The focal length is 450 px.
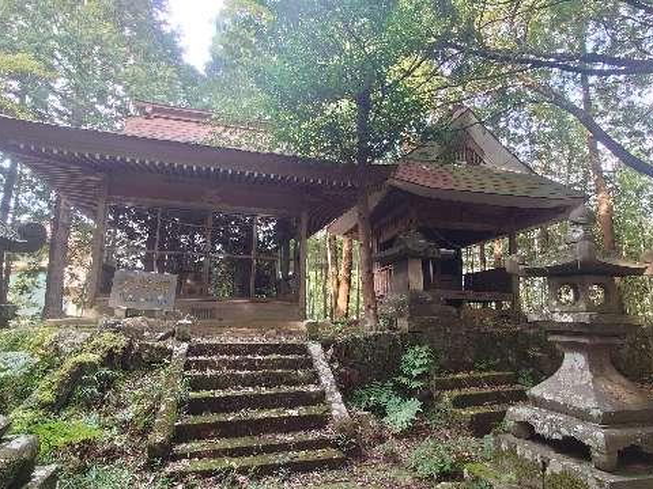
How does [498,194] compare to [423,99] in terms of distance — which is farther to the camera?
[498,194]

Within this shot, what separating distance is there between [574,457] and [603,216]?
484 inches

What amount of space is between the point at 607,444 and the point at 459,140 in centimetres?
825

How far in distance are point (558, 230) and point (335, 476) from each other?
70.5ft

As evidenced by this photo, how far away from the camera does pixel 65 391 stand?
6.31 m

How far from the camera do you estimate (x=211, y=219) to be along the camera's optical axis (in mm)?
11900

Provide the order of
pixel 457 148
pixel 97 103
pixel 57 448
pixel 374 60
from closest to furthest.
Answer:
pixel 57 448, pixel 374 60, pixel 457 148, pixel 97 103

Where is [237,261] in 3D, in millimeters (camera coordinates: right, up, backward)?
(-2743, -520, -13810)

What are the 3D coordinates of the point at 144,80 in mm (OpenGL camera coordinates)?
(-7277, 6563, -17956)

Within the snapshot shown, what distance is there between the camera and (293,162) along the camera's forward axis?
10.6 metres

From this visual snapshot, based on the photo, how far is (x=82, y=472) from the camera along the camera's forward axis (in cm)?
511

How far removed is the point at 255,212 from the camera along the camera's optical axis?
12320mm

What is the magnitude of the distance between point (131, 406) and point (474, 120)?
543 inches

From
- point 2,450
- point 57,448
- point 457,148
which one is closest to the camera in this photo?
point 2,450

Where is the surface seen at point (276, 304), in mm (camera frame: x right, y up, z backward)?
(-1329, -1611, -12000)

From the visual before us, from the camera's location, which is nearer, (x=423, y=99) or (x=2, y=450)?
(x=2, y=450)

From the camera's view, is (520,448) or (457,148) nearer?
(520,448)

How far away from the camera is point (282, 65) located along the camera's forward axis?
9.17 m

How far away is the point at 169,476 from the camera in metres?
5.19

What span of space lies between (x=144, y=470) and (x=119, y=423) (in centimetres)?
106

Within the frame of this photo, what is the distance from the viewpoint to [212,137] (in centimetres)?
1347

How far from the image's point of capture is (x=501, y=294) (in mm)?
12444

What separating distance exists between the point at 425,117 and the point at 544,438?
7586mm
